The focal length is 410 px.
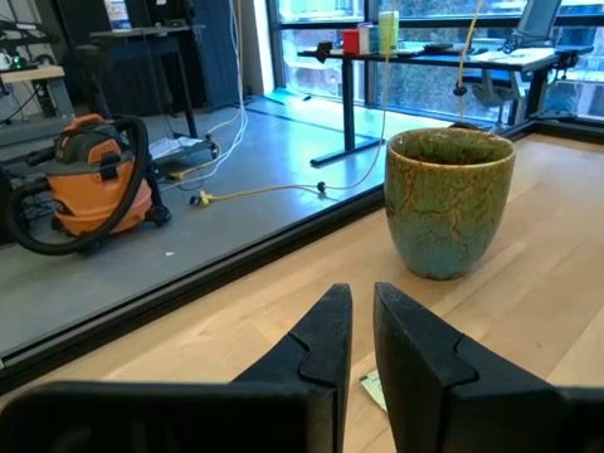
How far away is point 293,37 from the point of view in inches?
199.98

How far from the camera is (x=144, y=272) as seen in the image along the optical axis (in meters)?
2.057

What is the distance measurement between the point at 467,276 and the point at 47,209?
2.855 metres

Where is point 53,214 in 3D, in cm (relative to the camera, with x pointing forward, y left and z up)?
(259.3, 156.0, 7.4)

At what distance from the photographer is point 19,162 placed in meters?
2.508

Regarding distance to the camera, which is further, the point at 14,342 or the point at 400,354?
the point at 14,342

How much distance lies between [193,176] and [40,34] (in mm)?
1470

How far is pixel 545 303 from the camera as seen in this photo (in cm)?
31.8

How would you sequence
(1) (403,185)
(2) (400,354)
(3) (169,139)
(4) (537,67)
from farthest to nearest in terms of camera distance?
(3) (169,139)
(4) (537,67)
(1) (403,185)
(2) (400,354)

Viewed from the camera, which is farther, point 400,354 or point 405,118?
point 405,118

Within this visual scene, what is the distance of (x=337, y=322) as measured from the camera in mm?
79

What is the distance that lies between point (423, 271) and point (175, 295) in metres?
0.215

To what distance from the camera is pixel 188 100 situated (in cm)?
354.9

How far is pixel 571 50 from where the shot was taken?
6.992ft

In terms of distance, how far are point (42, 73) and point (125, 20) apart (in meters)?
0.643

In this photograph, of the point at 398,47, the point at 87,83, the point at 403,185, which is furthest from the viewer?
the point at 87,83

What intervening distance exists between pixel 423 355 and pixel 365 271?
1.035 feet

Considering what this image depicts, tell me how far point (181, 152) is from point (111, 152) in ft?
3.799

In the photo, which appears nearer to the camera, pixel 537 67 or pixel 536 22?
pixel 537 67

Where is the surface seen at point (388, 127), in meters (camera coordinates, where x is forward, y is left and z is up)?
(3.772, -0.803, 0.917)

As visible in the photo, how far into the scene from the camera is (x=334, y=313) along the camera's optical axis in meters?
0.084

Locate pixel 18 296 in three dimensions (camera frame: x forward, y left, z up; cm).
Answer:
(195.3, 134.4, -33.2)

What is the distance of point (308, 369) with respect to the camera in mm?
62
